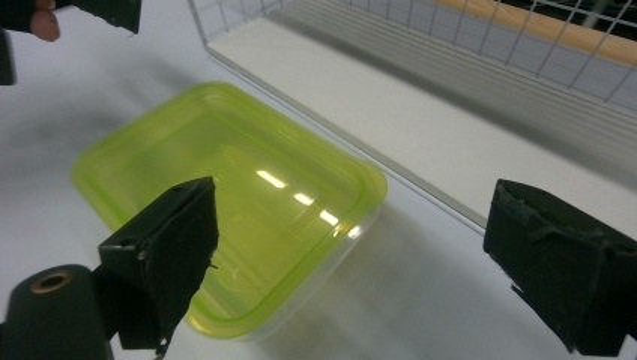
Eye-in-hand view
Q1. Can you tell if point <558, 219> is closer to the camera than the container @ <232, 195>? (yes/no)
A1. yes

